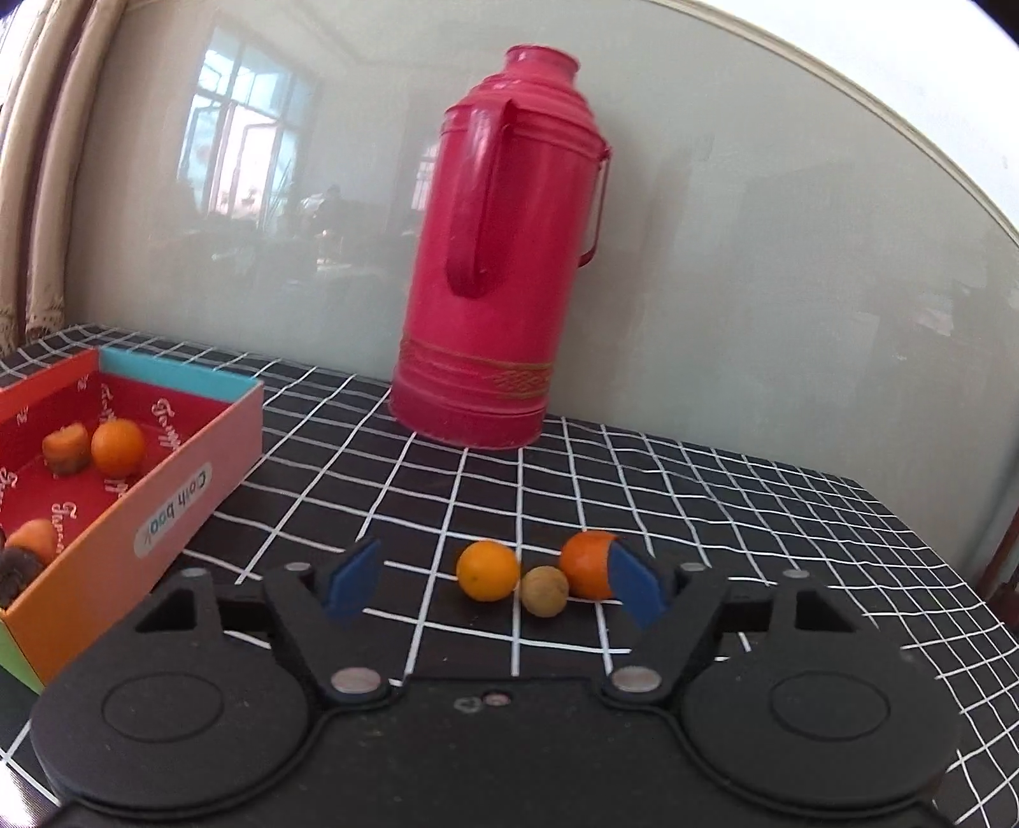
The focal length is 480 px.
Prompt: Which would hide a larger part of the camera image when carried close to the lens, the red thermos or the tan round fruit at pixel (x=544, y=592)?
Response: the red thermos

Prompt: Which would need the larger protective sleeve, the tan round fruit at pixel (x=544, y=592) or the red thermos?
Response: the red thermos

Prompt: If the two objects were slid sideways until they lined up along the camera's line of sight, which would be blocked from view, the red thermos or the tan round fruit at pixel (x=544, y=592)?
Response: the red thermos

